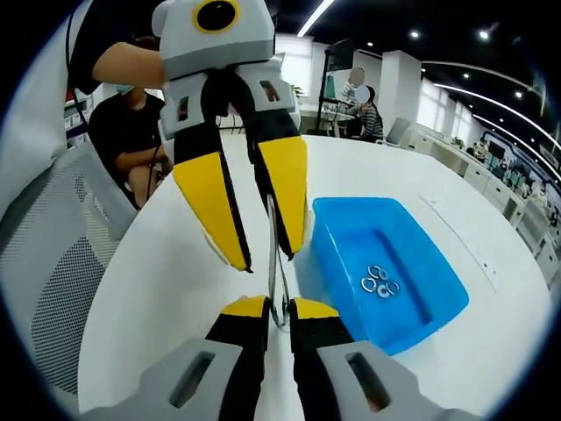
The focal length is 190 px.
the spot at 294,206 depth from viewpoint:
6.8 centimeters
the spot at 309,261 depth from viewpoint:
19.3 centimeters
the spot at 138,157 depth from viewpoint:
54.2 centimeters
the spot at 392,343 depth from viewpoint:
11.0 centimeters
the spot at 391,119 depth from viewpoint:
302.6 centimeters
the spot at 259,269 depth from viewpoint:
18.1 centimeters
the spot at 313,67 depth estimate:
319.3 centimeters
